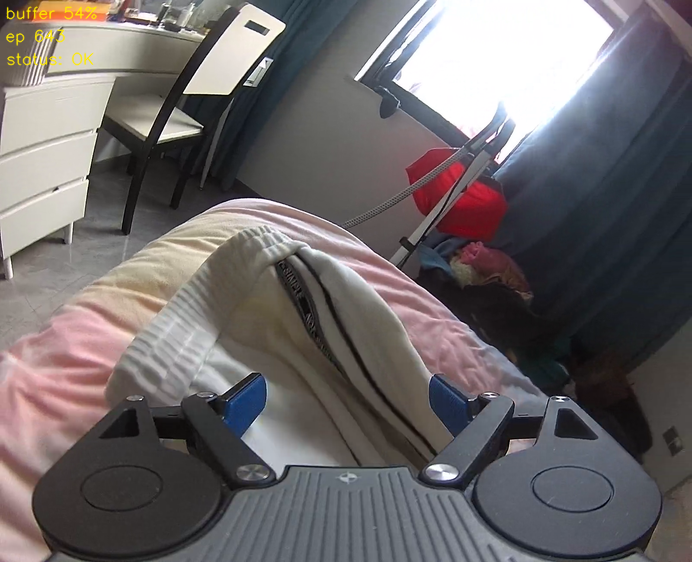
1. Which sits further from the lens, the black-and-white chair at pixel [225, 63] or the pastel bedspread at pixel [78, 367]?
the black-and-white chair
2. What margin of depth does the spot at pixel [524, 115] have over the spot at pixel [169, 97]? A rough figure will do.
44 cm
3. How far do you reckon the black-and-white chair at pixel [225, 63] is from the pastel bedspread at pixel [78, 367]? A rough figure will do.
110 cm
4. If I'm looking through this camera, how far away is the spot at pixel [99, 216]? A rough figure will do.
96 cm
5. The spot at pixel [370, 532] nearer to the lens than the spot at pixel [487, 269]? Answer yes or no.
yes
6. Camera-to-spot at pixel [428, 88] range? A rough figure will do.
132 cm
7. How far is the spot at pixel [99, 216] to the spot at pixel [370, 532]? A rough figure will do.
141 cm
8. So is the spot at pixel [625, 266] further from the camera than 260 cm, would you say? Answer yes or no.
no
